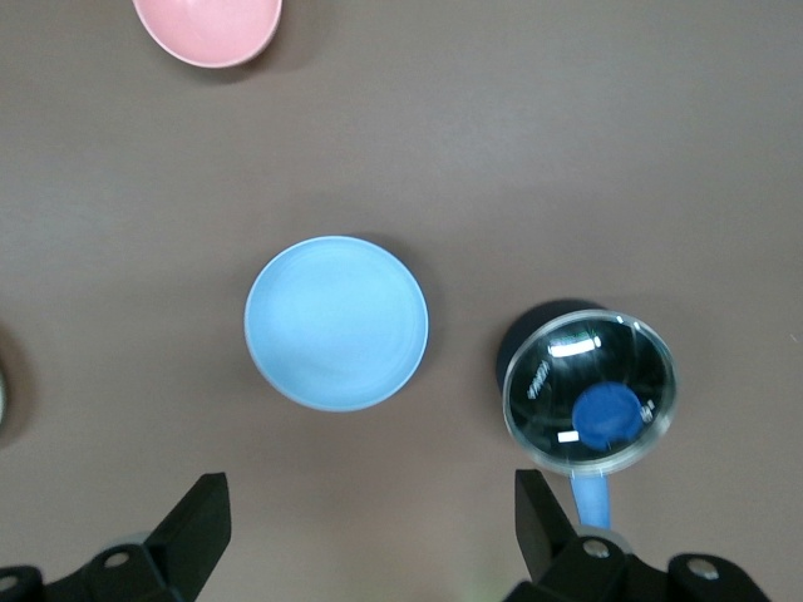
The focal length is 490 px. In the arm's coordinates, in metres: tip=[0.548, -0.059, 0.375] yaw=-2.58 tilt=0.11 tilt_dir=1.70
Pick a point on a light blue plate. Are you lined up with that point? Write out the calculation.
Light blue plate: pixel (335, 310)
Going straight down, the gripper lands at: (407, 283)
Gap right in the image: about -0.081 m
Gap up in the image: about -0.032 m
Image right, in the arm's axes = (cos(yaw), sin(yaw)) = (cos(-2.58), sin(-2.58)) = (-0.846, -0.533)
Image up, in the arm's axes = (-sin(yaw), cos(yaw)) = (0.533, -0.846)
Move = gap right * image right + gap up * image up = -0.081 * (-0.846, -0.533) + (-0.032) * (0.533, -0.846) = (0.051, 0.070) m
Target = tip + move = (0.548, -0.059) + (0.051, 0.070) = (0.599, 0.011) m
Distance to move = sqrt(0.051^2 + 0.070^2) = 0.087 m
Lined up (within 0.02 m)? 0.087 >= 0.02, so no
